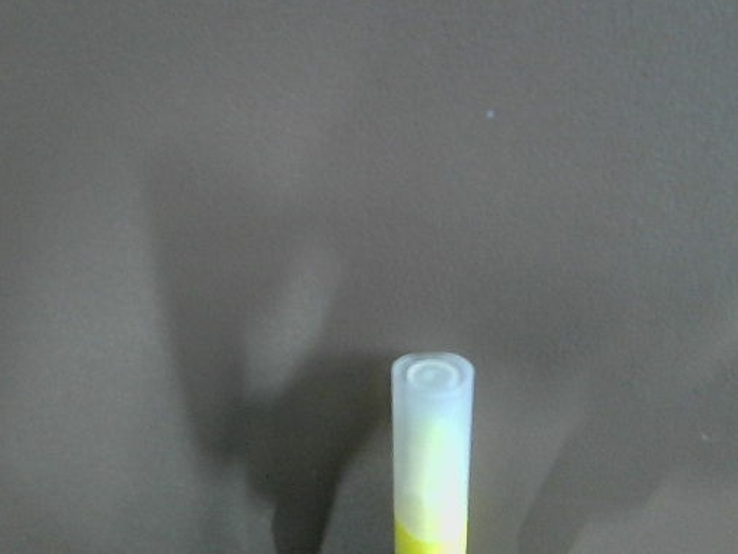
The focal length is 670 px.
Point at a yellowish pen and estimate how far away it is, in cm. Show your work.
Location: (433, 382)
Edges: (394, 476), (467, 476)
Span in pixels = 467 − 394 = 73 px
True span ≈ 1.5 cm
Distance = focal length × true span ÷ span in pixels = 670 × 1.5 ÷ 73 = 13.8 cm
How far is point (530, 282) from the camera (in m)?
0.131
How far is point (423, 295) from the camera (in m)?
0.133
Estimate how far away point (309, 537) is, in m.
0.158
